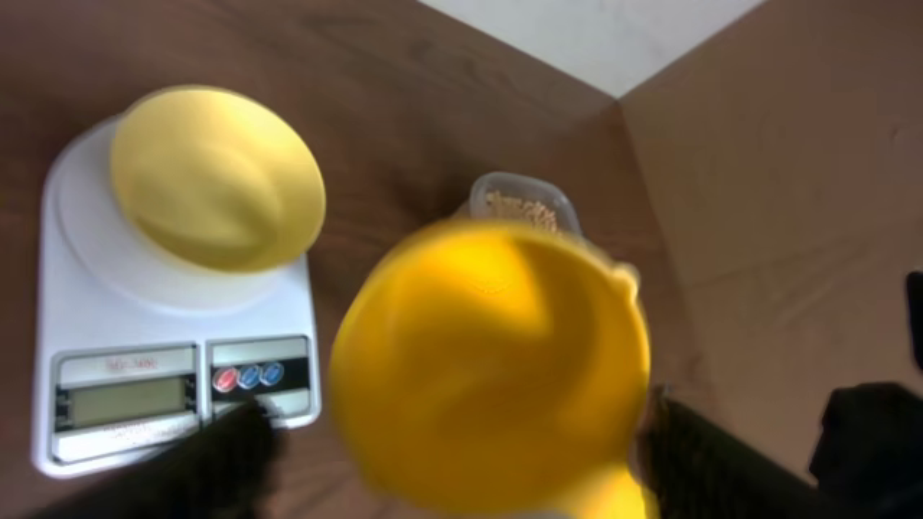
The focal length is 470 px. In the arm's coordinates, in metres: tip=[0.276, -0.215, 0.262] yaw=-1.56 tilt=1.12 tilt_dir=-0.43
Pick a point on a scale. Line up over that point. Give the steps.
Scale: at (175, 339)
Going straight down, the gripper lands at: (399, 436)
Gap right in the image ≈ -0.015 m
Gap up in the image ≈ 0.075 m
Image right, in the arm's axes = (cos(yaw), sin(yaw)) = (cos(-1.56), sin(-1.56)) = (0.011, -1.000)
Image up, in the arm's axes = (-sin(yaw), cos(yaw)) = (1.000, 0.011)
Move = gap right × image right + gap up × image up = -0.015 × (0.011, -1.000) + 0.075 × (1.000, 0.011) = (0.075, 0.016) m
Target = tip + move = (0.276, -0.215) + (0.075, 0.016) = (0.351, -0.199) m
Length of the move = √(0.075² + 0.016²) = 0.077 m
Lined up before moving (within 0.02 m)? 0.077 ≥ 0.02, so no
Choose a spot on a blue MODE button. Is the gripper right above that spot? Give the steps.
Blue MODE button: at (274, 369)
Going straight down, the gripper lands at: (399, 436)
Gap right in the image ≈ 0.049 m (measured parallel to the ground, though from here the point appears left of the landing spot)
Gap up in the image ≈ 0.069 m
Image right, in the arm's axes = (cos(yaw), sin(yaw)) = (cos(-1.56), sin(-1.56)) = (0.011, -1.000)
Image up, in the arm's axes = (-sin(yaw), cos(yaw)) = (1.000, 0.011)
Move = gap right × image right + gap up × image up = 0.049 × (0.011, -1.000) + 0.069 × (1.000, 0.011) = (0.070, -0.048) m
Target = tip + move = (0.276, -0.215) + (0.070, -0.048) = (0.346, -0.263) m
Length of the move = √(0.070² + (-0.048)²) = 0.085 m
Lined up (within 0.02 m)? 0.085 ≥ 0.02, so no
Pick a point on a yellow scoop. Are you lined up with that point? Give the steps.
Yellow scoop: at (492, 362)
Going straight down, the gripper lands at: (399, 436)
Gap right in the image ≈ 0.020 m
Gap up in the image ≈ 0.019 m
Image right, in the arm's axes = (cos(yaw), sin(yaw)) = (cos(-1.56), sin(-1.56)) = (0.011, -1.000)
Image up, in the arm's axes = (-sin(yaw), cos(yaw)) = (1.000, 0.011)
Move = gap right × image right + gap up × image up = 0.020 × (0.011, -1.000) + 0.019 × (1.000, 0.011) = (0.019, -0.020) m
Target = tip + move = (0.276, -0.215) + (0.019, -0.020) = (0.295, -0.235) m
Length of the move = √(0.019² + (-0.020)²) = 0.028 m
Lined up (within 0.02 m)? 0.028 ≥ 0.02, so no
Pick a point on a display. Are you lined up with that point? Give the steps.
Display: at (104, 404)
Going straight down, the gripper lands at: (399, 436)
Gap right in the image ≈ -0.039 m
Gap up in the image ≈ 0.033 m
Image right, in the arm's axes = (cos(yaw), sin(yaw)) = (cos(-1.56), sin(-1.56)) = (0.011, -1.000)
Image up, in the arm's axes = (-sin(yaw), cos(yaw)) = (1.000, 0.011)
Move = gap right × image right + gap up × image up = -0.039 × (0.011, -1.000) + 0.033 × (1.000, 0.011) = (0.033, 0.039) m
Target = tip + move = (0.276, -0.215) + (0.033, 0.039) = (0.309, -0.176) m
Length of the move = √(0.033² + 0.039²) = 0.051 m
Lined up (within 0.02 m)? 0.051 ≥ 0.02, so no
